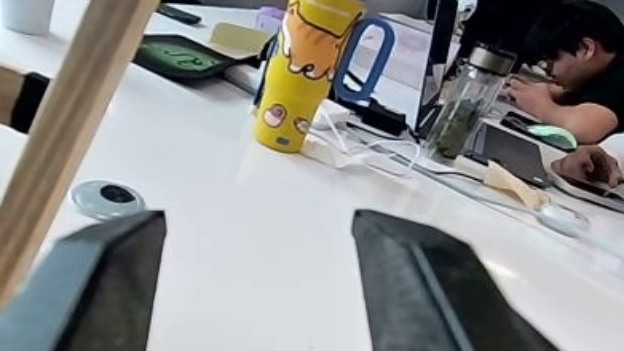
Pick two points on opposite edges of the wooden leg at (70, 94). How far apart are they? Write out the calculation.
True span ≈ 2.3 cm
Endpoints: (51, 86), (104, 110)
Span in pixels = √((104 − 51)² + (110 − 86)²) = 58 px
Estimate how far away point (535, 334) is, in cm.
6.2
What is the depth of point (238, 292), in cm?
34.2
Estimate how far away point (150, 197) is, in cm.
41.7
